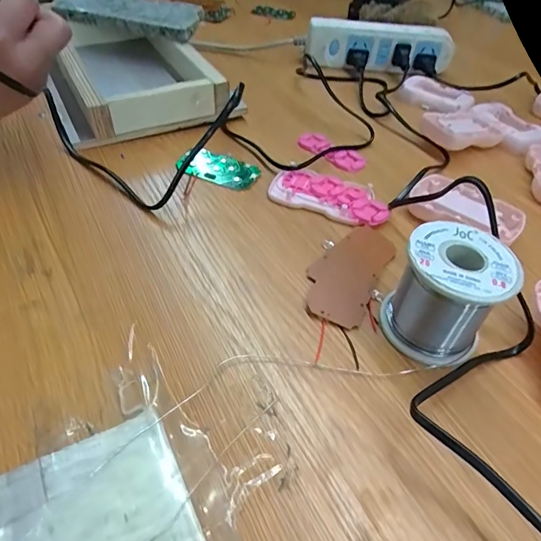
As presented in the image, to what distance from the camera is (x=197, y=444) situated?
220mm

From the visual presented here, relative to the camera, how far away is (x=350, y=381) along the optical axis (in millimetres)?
254

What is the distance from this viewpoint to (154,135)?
44.1 cm

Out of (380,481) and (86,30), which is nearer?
(380,481)

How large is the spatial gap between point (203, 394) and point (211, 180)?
8.45 inches

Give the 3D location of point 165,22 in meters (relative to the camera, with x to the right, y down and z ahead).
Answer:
(-0.131, -0.308, 0.535)

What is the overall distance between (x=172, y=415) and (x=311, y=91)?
0.471 meters

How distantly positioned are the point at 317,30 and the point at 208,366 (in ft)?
1.638

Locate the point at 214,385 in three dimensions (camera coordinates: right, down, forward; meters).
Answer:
(-0.031, 0.065, 0.244)

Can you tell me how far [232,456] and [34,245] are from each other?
0.217 meters

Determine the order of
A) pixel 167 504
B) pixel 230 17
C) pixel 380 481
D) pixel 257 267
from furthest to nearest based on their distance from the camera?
pixel 230 17 → pixel 257 267 → pixel 380 481 → pixel 167 504

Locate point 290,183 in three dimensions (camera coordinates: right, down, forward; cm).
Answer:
(1.8, -7.8, 38.8)

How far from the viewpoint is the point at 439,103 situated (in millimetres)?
513

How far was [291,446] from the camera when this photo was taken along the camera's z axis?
8.82 inches

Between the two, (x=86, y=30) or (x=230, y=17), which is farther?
(x=230, y=17)

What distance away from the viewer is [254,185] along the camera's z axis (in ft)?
1.273

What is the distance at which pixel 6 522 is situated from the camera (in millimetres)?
185

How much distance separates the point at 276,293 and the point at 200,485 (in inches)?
5.29

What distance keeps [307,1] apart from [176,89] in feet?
2.586

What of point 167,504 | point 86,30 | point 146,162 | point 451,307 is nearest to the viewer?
point 167,504

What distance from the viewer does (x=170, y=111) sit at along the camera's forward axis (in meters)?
0.430

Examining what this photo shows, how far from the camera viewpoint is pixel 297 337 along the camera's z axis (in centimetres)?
27.3

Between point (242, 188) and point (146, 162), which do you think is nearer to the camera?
point (242, 188)
